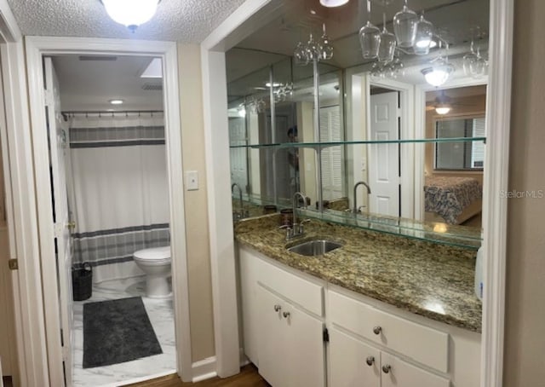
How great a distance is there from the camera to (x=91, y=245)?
4.40 m

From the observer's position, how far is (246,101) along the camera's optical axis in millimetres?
3293

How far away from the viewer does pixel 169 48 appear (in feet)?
7.29

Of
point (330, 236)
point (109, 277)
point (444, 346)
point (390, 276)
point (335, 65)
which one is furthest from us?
point (109, 277)

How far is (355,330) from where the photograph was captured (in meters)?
1.65

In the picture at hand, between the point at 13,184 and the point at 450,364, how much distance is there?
213 cm

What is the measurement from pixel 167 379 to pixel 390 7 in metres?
2.59

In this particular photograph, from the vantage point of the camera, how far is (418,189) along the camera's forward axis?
2334 mm

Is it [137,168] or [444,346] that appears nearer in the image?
[444,346]

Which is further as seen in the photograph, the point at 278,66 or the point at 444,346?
the point at 278,66

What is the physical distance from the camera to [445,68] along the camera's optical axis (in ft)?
7.36

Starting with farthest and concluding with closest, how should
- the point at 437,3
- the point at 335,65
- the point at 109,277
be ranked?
the point at 109,277 > the point at 335,65 > the point at 437,3

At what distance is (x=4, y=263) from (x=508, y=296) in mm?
2555

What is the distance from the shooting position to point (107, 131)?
14.5 ft

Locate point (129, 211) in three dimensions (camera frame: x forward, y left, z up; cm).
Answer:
(455, 168, -21)

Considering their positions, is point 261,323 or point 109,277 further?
point 109,277

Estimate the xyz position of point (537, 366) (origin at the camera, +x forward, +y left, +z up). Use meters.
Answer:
(0.89, -0.60, -0.39)

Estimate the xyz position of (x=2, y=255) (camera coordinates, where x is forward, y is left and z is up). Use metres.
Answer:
(2.31, 1.60, -0.37)

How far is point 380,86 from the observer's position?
108 inches

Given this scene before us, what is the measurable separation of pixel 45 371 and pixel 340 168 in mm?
2232

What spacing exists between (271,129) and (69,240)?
1.80 meters

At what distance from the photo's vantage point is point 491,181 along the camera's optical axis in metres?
0.93

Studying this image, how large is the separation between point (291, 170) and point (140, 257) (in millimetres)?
1871
